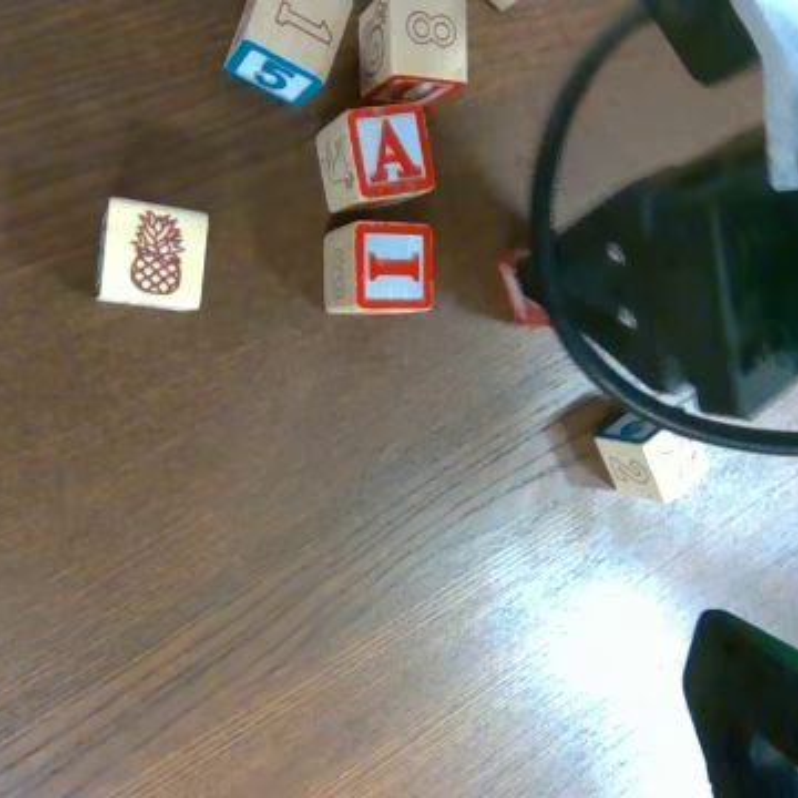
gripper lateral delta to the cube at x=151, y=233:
left: 5.7 centimetres
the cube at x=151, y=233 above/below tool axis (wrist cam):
up: 2.1 centimetres
